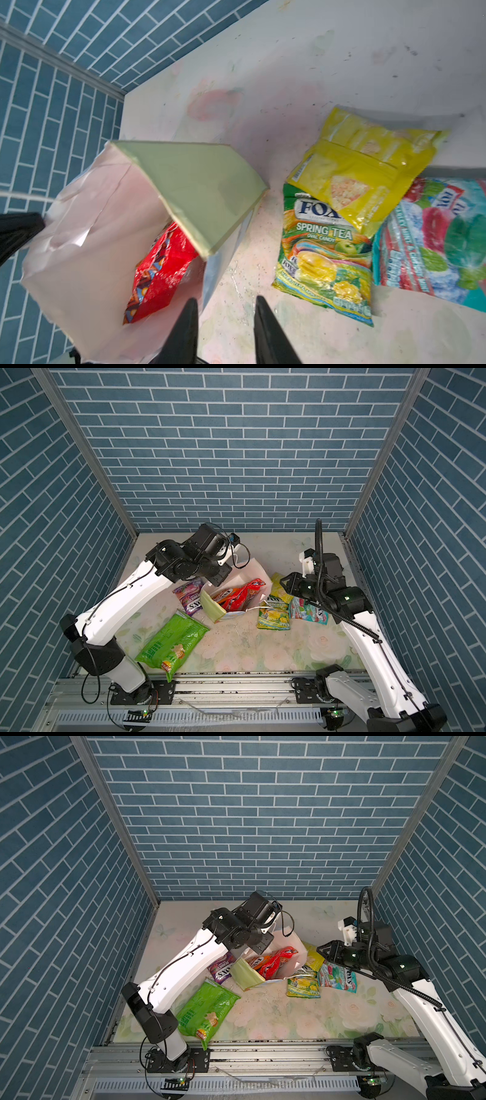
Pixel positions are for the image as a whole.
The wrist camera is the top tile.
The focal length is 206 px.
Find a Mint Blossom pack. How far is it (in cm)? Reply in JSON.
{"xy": [447, 245], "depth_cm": 21.1}
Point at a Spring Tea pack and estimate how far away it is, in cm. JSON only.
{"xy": [327, 251], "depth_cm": 27.7}
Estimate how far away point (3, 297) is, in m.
0.565
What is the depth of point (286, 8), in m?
0.422
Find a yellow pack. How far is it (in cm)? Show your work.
Pixel: (362, 163)
Endpoints: (323, 126), (409, 187)
Apparent size = √((409 − 323)² + (187 − 126)²) = 105 px
Physical size ≈ 13.6 cm
Depth = focal length × physical size ÷ apparent size = 206 × 13.6 ÷ 105 = 26.7 cm
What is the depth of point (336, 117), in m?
0.315
